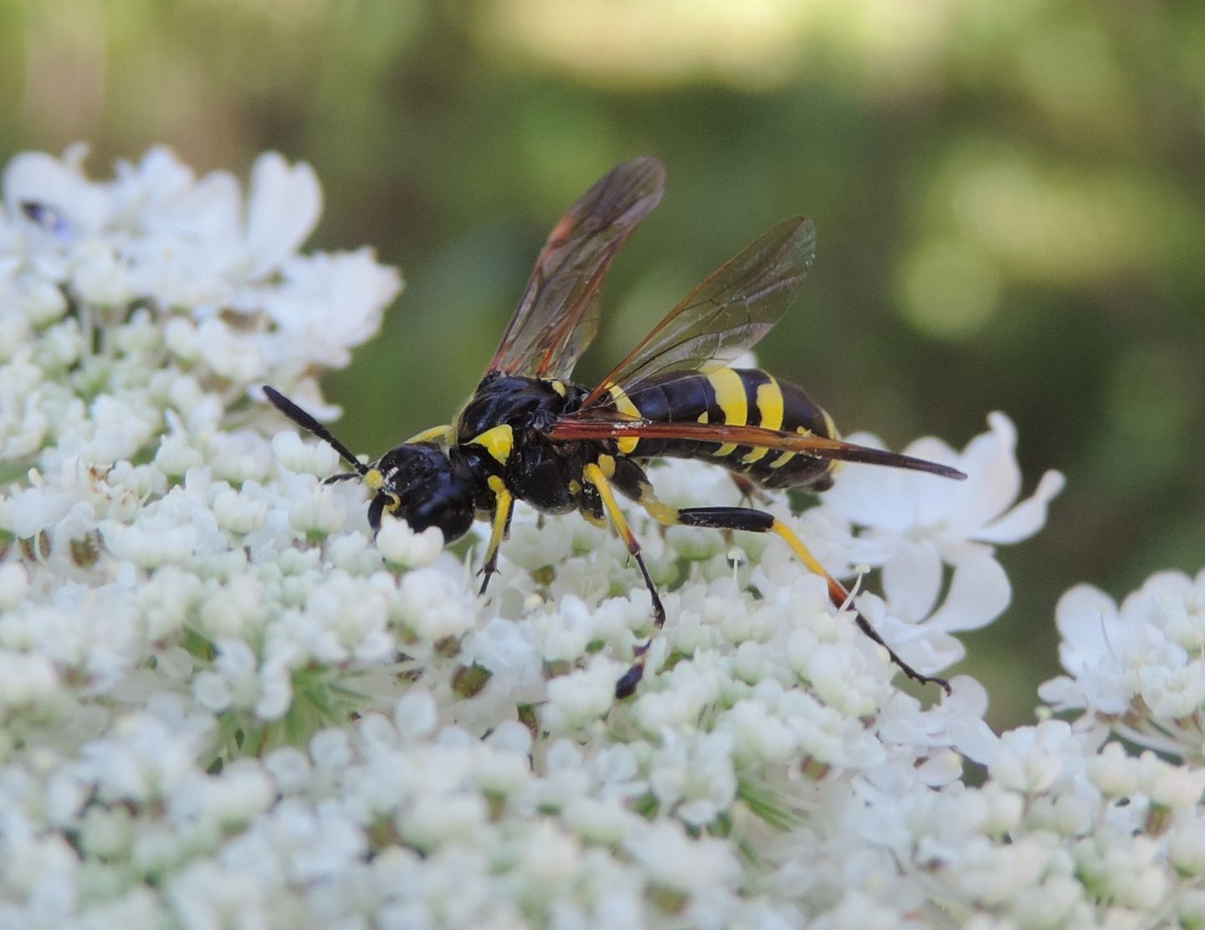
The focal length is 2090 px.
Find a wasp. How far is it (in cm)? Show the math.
Pixel: (626, 408)
Endpoints: (303, 427), (963, 475)
Size in pixels = √((963 - 303)² + (475 - 427)²) = 662 px
Physical size ≈ 1.6 cm
Distance = focal length · physical size / size in pixels = 2090 · 1.6 / 662 = 5.1 cm
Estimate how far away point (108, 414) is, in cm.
4.8
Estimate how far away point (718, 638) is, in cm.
4.2
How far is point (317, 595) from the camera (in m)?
0.039
